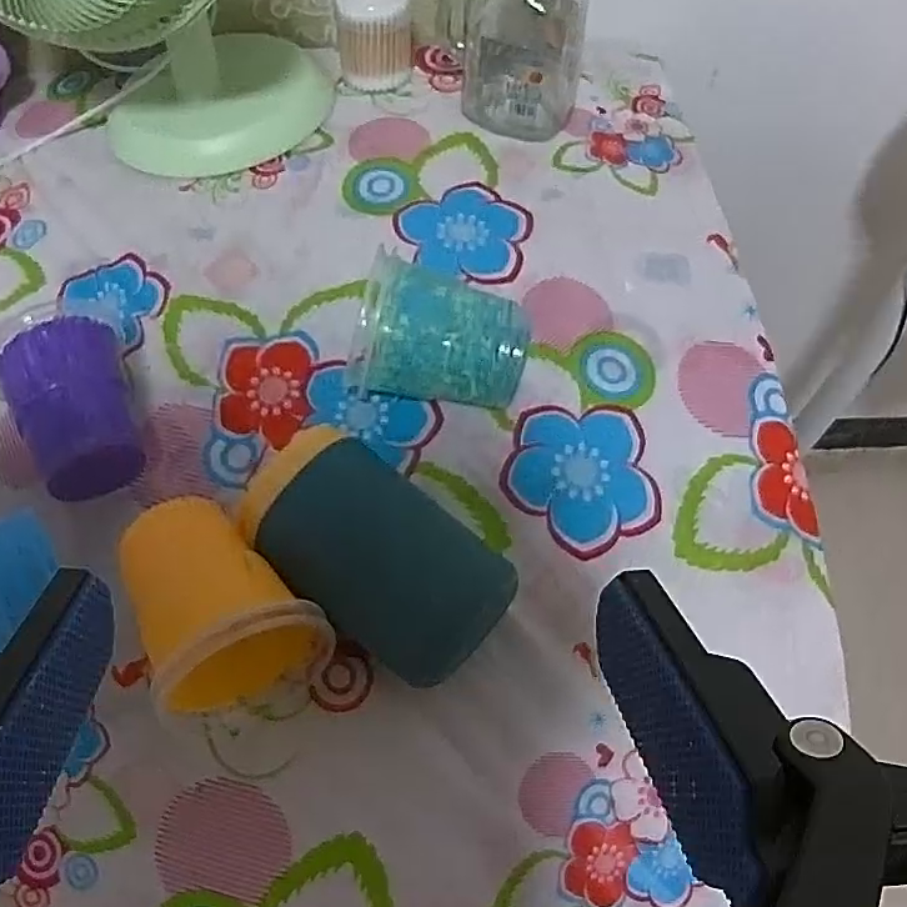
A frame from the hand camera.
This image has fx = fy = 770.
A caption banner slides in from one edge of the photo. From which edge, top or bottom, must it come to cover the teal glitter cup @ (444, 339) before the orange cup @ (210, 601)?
top

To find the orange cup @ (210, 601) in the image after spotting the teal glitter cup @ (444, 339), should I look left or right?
left

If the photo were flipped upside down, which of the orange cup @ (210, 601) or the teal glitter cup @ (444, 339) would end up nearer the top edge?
the orange cup

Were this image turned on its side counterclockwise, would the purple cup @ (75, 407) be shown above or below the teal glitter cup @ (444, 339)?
below

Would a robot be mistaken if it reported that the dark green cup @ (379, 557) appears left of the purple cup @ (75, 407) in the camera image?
yes

